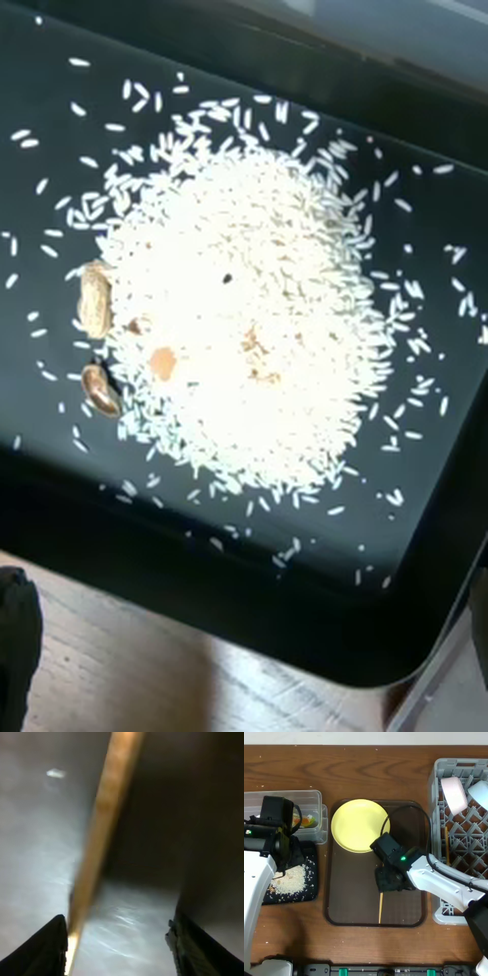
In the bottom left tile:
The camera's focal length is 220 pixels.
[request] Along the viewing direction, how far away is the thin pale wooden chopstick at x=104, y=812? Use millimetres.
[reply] 85 millimetres
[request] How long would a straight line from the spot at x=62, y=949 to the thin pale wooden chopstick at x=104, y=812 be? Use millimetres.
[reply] 57 millimetres
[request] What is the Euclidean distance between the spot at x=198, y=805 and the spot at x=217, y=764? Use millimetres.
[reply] 15 millimetres
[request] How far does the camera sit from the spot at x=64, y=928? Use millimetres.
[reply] 91 millimetres
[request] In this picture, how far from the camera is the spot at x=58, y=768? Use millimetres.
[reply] 83 millimetres
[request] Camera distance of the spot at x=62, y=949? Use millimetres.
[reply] 88 millimetres
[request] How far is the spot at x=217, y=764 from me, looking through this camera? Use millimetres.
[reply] 76 millimetres
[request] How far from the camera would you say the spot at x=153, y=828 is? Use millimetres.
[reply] 86 millimetres
